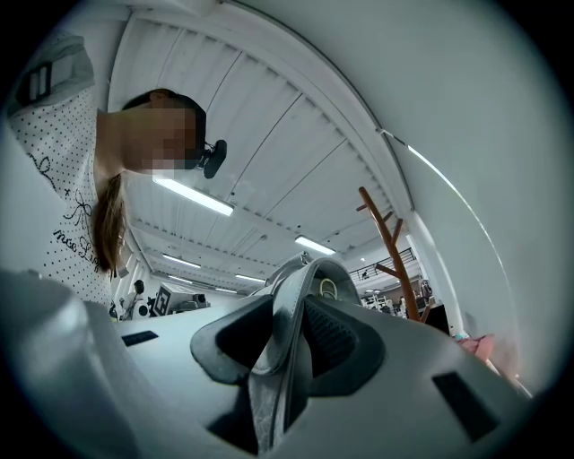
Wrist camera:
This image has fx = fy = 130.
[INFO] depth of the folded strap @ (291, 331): 8.3 centimeters
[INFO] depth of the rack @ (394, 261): 38.3 centimeters
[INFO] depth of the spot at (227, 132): 129.5 centimeters
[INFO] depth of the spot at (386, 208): 241.7 centimeters
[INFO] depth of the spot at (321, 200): 222.5 centimeters
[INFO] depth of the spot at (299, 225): 275.2 centimeters
